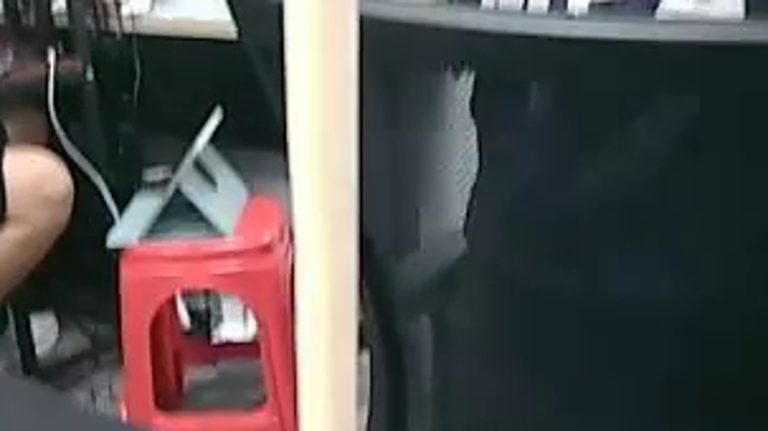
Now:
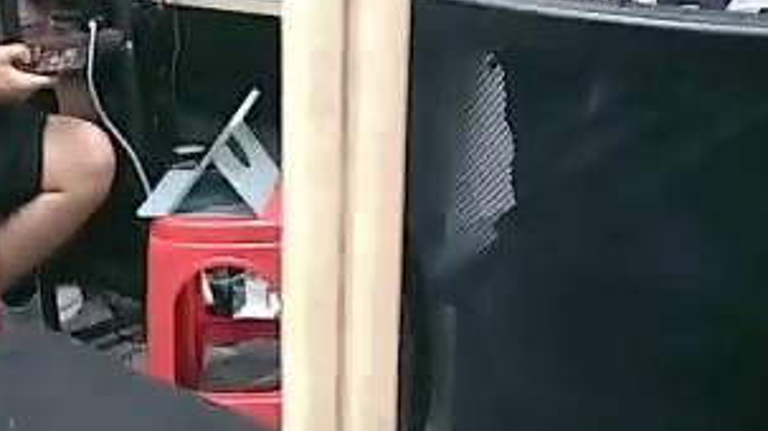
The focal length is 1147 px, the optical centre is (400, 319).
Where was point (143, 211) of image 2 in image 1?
[112, 239]
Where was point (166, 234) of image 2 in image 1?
[137, 260]
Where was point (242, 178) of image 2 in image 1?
[210, 201]
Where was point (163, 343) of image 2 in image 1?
[140, 369]
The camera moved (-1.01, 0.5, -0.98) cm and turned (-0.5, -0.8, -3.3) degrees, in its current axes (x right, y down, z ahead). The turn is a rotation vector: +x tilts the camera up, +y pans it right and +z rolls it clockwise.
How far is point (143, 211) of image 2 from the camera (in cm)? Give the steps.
Match in image 1: (112, 239)
Lens distortion: small
Without the rotation = (112, 239) rotated by (0.5, 0.8, 3.3) degrees = (134, 213)
Disparity in x = 134 - 143 = -9 px, too small to triangulate
Estimated depth ≈ 148.5 cm
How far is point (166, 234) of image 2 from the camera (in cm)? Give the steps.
Match in image 1: (137, 260)
Lens distortion: small
Without the rotation = (137, 260) rotated by (0.5, 0.8, 3.3) degrees = (158, 236)
Disparity in x = 158 - 166 = -8 px, too small to triangulate
Estimated depth ≈ 147.0 cm
